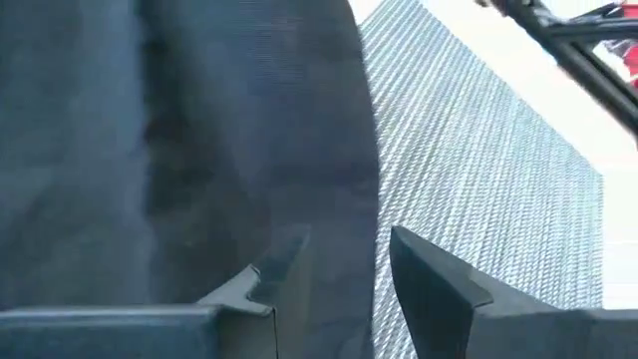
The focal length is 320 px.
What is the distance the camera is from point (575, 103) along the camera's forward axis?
45.6 centimetres

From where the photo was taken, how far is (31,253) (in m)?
0.136

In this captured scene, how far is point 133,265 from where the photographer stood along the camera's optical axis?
146 mm

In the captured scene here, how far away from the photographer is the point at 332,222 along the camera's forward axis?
15.8 centimetres

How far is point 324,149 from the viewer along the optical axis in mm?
145

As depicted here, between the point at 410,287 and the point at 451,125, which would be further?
the point at 451,125

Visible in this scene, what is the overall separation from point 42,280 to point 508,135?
0.402 m

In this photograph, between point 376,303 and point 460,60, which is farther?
point 460,60

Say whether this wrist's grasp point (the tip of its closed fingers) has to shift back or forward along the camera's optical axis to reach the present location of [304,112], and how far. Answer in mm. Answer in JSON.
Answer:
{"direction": "forward", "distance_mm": 29}

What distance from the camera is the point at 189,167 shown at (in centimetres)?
16.9

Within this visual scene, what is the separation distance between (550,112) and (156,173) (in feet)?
1.524

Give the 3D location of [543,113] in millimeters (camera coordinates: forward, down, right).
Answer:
(406, -88, 282)

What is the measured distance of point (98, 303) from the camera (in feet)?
0.454

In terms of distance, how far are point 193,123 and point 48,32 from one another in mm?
87

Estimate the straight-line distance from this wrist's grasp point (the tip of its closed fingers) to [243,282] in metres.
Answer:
0.051

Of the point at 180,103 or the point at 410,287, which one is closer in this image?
the point at 410,287

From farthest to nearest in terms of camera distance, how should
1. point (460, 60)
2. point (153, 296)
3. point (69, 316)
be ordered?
point (460, 60) → point (153, 296) → point (69, 316)

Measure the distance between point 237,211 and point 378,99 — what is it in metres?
0.177

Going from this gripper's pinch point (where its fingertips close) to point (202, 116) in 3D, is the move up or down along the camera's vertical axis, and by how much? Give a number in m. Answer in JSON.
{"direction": "up", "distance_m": 0.054}

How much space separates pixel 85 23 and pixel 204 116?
0.259 feet

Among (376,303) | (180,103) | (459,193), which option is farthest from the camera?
(459,193)

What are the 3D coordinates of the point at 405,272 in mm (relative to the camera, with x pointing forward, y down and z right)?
(90, 25, 23)

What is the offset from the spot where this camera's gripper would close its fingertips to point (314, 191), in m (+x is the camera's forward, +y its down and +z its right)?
(0.042, -0.015, -0.014)

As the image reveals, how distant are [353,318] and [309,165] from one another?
94 mm

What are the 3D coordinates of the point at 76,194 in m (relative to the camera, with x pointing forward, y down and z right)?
(0.149, 0.006, -0.115)

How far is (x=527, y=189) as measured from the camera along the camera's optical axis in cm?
33.2

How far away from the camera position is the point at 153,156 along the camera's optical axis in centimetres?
16.5
